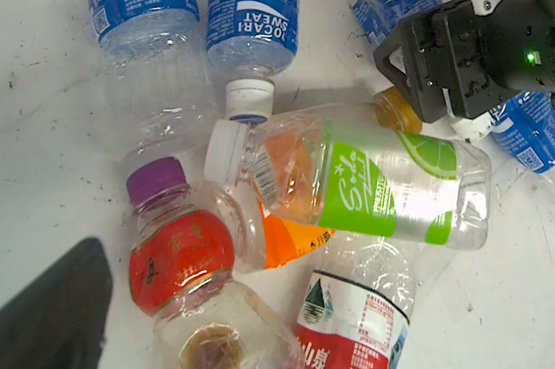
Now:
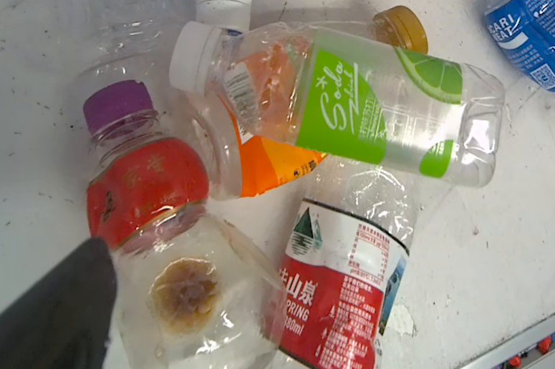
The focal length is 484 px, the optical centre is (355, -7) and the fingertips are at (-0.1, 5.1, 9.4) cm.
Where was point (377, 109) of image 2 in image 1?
[387, 189]
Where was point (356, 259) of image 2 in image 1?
[365, 328]
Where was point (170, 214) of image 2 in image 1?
[202, 280]
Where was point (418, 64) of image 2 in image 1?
[418, 146]
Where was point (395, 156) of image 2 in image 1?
[404, 228]
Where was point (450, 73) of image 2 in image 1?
[446, 152]
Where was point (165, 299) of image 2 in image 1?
[194, 363]
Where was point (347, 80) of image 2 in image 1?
[360, 166]
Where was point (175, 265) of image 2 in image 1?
[204, 330]
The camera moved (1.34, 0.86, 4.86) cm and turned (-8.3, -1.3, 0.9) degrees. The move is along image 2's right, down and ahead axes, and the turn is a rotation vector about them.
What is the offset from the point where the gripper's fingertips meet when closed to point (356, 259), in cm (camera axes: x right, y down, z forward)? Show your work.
Match in image 1: (365, 328)
Lens distortion: small, but non-square pixels can throw off triangulation
Depth ≈ 24.3 cm
Right of the camera ≈ 0.1 cm
Down from the camera ≈ 12.6 cm
Offset = (right, down, depth) - fingertips = (0.1, 12.6, 24.3) - (-0.1, 5.1, 9.4) = (0.2, 7.5, 14.9) cm
Would closing now pinch that exact spot? no
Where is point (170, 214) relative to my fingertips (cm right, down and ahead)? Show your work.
Match in image 1: (202, 280)
Lens distortion: small
Without the rotation = (202, 280) rotated by (8.3, 1.3, -0.9) degrees = (228, 193)
Shift in x = 228 - 170 = 58 px
Pixels from centre = 228 - 355 = -127 px
Depth = (focal length × move right - pixels from centre × move ahead) / shift = (484 × 1.34 - (-127) × 4.86) / 58 = (648.56 - (-617.22)) / 58 = 1265.78 / 58 = 21.8 cm
Right of the camera ≈ -8.4 cm
Down from the camera ≈ 9.4 cm
Offset = (right, down, depth) - fingertips = (-8.4, 9.4, 21.8) - (-0.1, 5.1, 9.4) = (-8.3, 4.3, 12.4) cm
Would closing now pinch that exact spot? no
